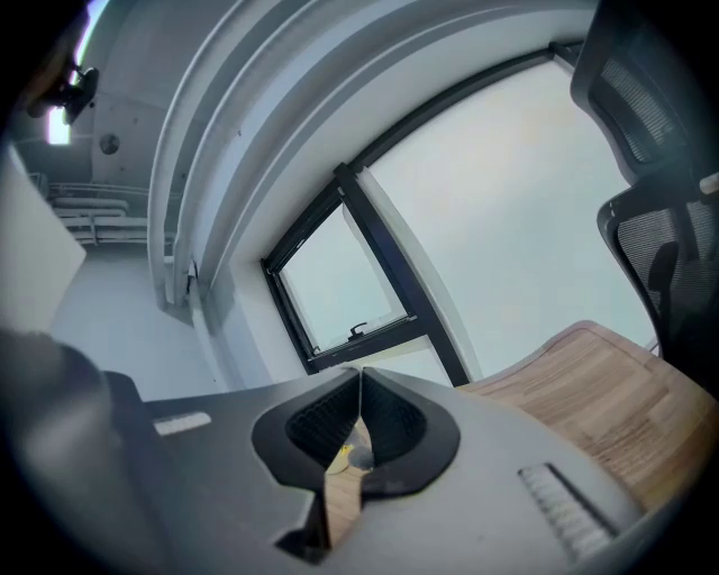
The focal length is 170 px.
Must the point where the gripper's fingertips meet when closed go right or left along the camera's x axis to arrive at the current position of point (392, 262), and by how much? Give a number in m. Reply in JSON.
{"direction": "right", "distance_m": 0.142}

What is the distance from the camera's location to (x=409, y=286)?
687 mm

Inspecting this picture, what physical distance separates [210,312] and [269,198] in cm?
135.6

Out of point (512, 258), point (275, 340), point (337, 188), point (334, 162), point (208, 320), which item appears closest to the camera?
point (512, 258)

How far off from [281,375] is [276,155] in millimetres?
1265

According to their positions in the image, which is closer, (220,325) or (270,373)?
(270,373)

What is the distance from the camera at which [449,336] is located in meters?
0.64

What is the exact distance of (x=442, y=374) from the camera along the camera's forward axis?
2.351 ft

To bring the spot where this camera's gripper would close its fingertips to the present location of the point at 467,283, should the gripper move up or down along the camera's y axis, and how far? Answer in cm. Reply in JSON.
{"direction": "up", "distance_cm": 5.6}

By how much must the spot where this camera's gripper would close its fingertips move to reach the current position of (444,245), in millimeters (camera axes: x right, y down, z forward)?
(369, -222, 576)

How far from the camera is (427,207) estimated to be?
0.69m

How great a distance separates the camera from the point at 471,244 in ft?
2.05

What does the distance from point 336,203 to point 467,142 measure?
714mm

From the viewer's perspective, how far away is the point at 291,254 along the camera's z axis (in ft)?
3.54

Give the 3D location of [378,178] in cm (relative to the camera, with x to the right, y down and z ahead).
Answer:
(8.7, -54.4, 77.9)

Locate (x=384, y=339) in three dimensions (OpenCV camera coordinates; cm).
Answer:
(11.9, 28.0, 82.2)

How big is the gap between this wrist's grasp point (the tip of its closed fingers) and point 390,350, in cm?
80.9

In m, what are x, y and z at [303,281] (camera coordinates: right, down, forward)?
(-0.392, -0.020, 1.124)

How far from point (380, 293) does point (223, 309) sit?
1368 millimetres

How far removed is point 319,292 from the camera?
1.07 m

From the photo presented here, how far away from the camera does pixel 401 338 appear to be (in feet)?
2.55

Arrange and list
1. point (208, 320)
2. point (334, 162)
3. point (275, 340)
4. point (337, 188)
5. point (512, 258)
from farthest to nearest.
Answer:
point (208, 320) → point (275, 340) → point (337, 188) → point (334, 162) → point (512, 258)

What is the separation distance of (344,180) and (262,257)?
872 millimetres

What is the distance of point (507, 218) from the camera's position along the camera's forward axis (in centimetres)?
53.4

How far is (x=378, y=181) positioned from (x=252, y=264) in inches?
41.76

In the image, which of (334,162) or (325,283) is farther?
(325,283)
